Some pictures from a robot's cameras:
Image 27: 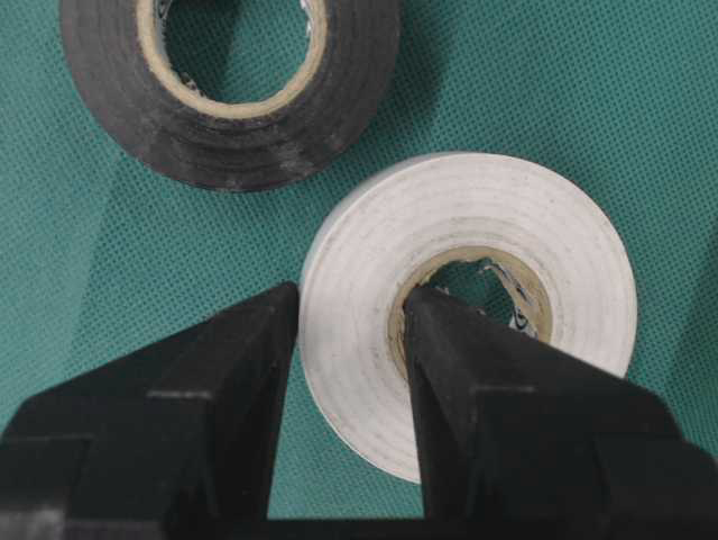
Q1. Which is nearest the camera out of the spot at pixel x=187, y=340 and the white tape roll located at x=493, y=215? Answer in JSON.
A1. {"value": "spot at pixel x=187, y=340"}

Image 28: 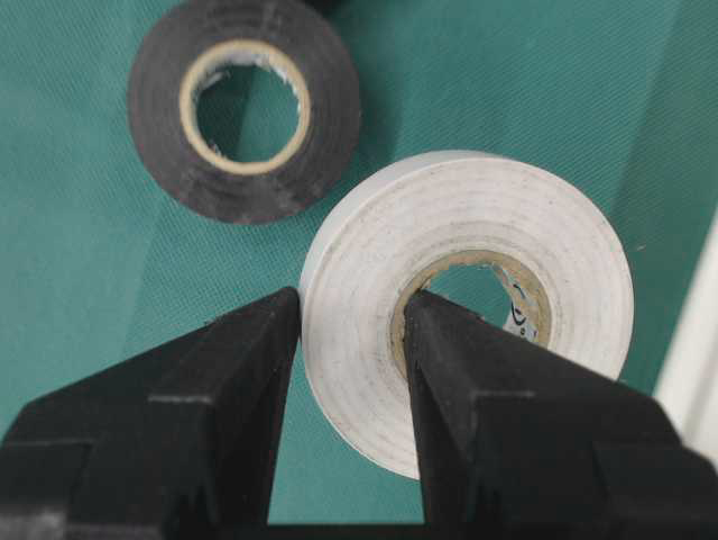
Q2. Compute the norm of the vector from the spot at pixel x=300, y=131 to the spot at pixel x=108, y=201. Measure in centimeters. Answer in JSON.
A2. {"value_cm": 6.4}

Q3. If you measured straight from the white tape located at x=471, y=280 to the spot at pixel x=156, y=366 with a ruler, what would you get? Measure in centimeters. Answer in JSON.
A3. {"value_cm": 15.0}

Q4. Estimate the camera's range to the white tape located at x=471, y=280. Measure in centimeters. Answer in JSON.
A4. {"value_cm": 23.5}

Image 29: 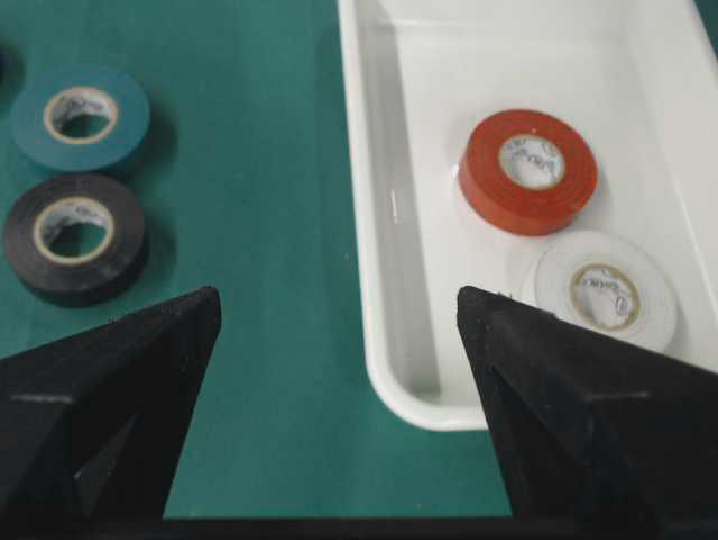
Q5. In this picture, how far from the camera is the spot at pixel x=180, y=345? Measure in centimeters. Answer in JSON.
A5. {"value_cm": 12.9}

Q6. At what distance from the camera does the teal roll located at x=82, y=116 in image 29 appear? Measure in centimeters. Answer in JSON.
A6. {"value_cm": 39.3}

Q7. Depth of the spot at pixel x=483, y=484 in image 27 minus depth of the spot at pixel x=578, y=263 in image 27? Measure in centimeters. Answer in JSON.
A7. {"value_cm": -6.5}

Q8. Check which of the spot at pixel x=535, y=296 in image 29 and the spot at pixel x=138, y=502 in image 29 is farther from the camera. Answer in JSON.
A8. {"value": "spot at pixel x=535, y=296 in image 29"}

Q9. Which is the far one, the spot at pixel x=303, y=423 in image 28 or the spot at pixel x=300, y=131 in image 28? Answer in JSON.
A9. {"value": "spot at pixel x=303, y=423 in image 28"}

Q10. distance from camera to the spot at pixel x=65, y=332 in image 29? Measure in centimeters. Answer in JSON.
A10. {"value_cm": 34.0}

